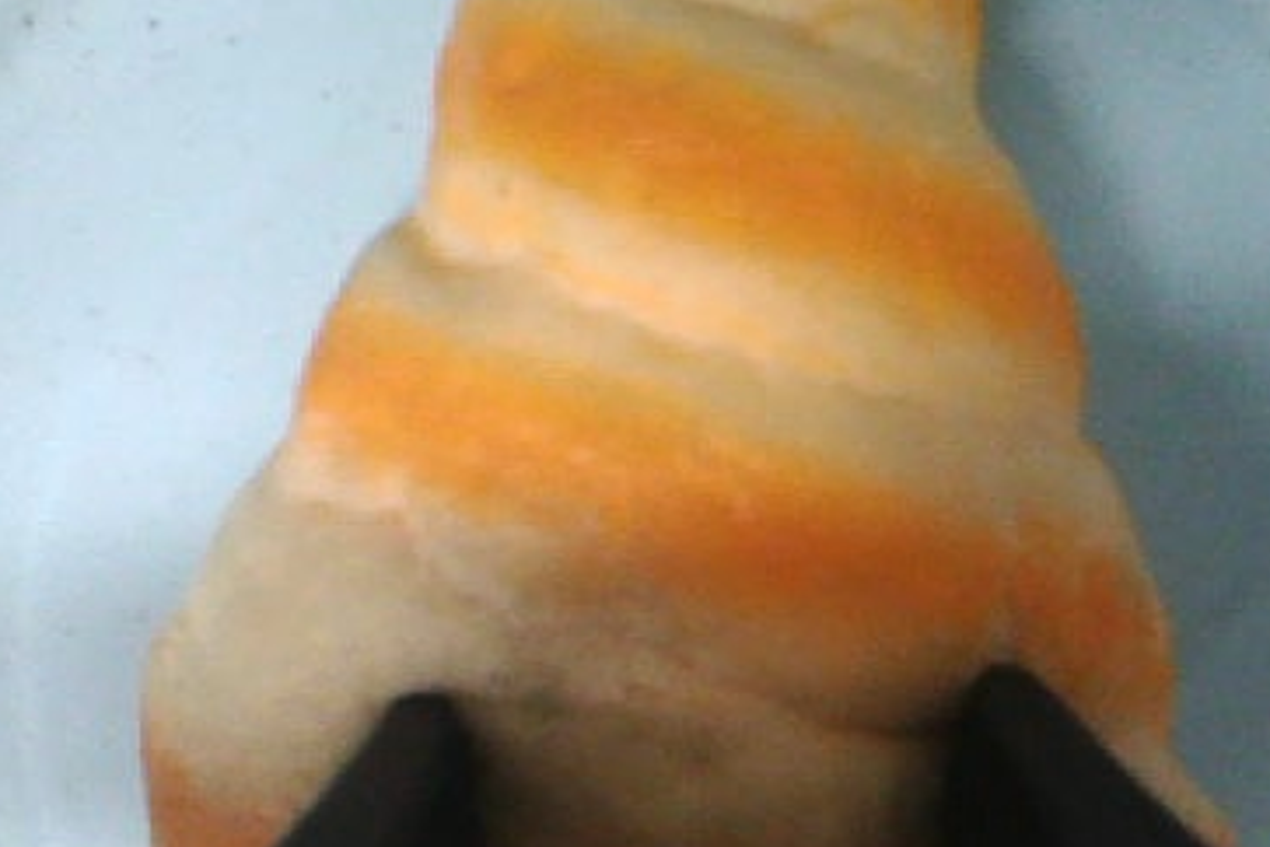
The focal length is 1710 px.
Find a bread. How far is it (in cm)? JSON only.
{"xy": [683, 456], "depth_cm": 11.4}
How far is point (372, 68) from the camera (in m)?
0.15
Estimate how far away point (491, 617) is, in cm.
11.3
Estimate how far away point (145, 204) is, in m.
0.15
